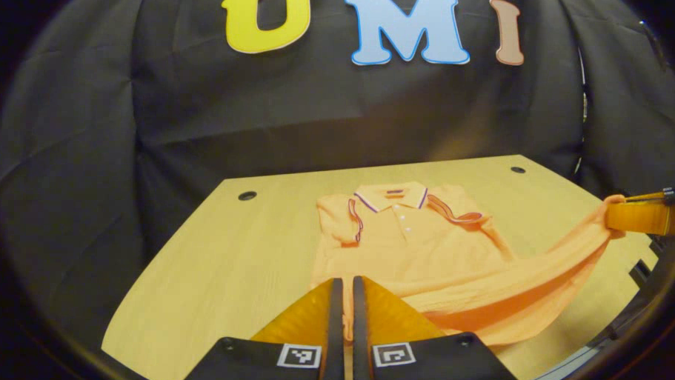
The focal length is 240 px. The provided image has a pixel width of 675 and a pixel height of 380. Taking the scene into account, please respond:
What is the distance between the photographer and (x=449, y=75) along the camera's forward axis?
0.622m

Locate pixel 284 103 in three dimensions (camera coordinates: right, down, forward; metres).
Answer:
(-0.173, -0.312, 0.696)

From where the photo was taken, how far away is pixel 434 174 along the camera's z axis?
2.217ft

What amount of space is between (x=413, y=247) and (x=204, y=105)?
2.676ft

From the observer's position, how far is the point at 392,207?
1.729 feet

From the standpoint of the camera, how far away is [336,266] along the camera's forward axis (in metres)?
0.372

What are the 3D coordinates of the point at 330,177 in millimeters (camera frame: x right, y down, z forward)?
(-21, -44, 734)

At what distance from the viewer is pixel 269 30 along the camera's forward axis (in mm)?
588

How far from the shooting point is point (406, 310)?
10.5 centimetres

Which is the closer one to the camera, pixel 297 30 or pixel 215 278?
pixel 215 278

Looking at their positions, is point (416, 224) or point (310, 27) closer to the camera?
point (416, 224)

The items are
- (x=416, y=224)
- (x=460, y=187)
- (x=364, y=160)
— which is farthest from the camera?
(x=364, y=160)

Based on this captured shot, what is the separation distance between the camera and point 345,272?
1.173ft

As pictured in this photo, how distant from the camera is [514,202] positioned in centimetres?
46.5

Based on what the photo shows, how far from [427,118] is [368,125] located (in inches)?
7.78

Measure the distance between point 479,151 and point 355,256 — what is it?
2.248 feet

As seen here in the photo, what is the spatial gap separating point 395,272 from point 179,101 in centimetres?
92.2
